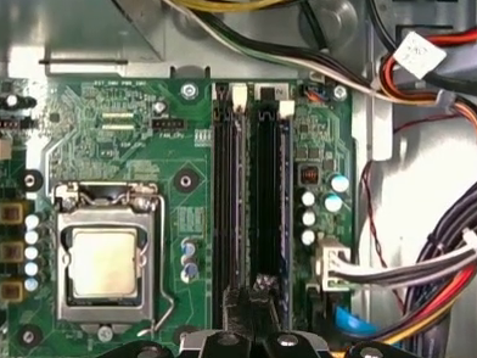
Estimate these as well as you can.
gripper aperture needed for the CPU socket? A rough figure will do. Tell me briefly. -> I'd put it at 5 cm.
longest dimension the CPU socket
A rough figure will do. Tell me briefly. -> Maybe 7 cm.
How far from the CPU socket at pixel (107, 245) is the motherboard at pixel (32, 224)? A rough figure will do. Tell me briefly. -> 4 cm or so.
